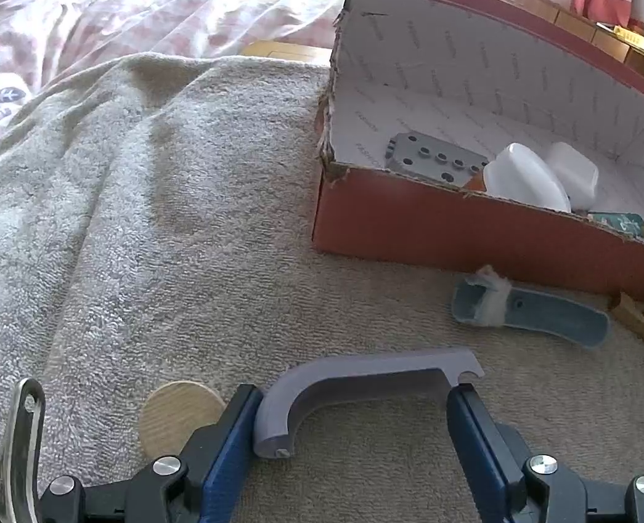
Question: Estimate depth: the curved grey plastic handle near (358, 379). Report lengths in cm.
Answer: 10.8 cm.

Question: Check whether the surface at (75, 276) lies at a greater depth than the surface at (484, 38). Return a boolean.
Answer: False

Question: Roughly how far is the surface at (269, 196) from the curved grey plastic handle near (358, 379) in the actual scene? Report lengths in cm.
Answer: 10.1 cm.

Question: How much farther than the surface at (508, 500) is the surface at (260, 312) from the camera? Report lengths in cm.
Answer: 8.0 cm.

Question: What distance is the towel near (111, 225) from the camera at? Report lengths in cm.
Answer: 14.9 cm.

Question: Is the surface at (339, 353) at a shallower depth than the surface at (627, 289)? Return a boolean.
Answer: True

